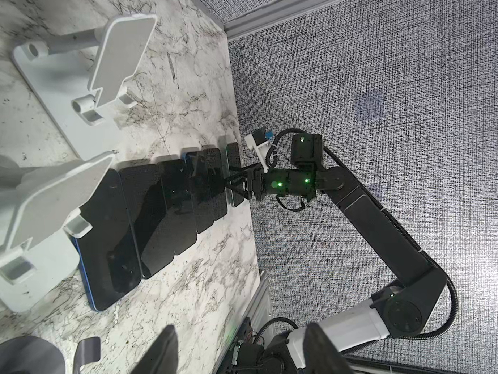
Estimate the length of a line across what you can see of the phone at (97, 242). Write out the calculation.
Physical size ≈ 7.0 cm
Edge pixels: (75, 247), (133, 234)
Apparent size = sqrt((133 - 75)^2 + (247 - 234)^2) = 59 px
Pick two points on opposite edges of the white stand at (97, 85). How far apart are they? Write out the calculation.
Physical size ≈ 12.0 cm
Edge pixels: (82, 31), (113, 139)
Apparent size = sqrt((113 - 82)^2 + (139 - 31)^2) = 112 px
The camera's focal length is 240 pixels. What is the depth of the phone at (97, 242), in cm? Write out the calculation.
Distance = focal length * physical size / apparent size = 240 * 7.0 / 59 = 28.5 cm
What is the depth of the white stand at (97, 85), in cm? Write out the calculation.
Distance = focal length * physical size / apparent size = 240 * 12.0 / 112 = 25.7 cm
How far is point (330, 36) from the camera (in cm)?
64.2
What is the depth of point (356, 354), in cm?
79.0
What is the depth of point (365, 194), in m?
0.468
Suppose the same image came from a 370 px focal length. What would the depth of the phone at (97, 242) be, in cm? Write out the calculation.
Distance = focal length * physical size / apparent size = 370 * 7.0 / 59 = 43.9 cm
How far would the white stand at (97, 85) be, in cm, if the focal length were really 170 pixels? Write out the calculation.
Distance = focal length * physical size / apparent size = 170 * 12.0 / 112 = 18.2 cm
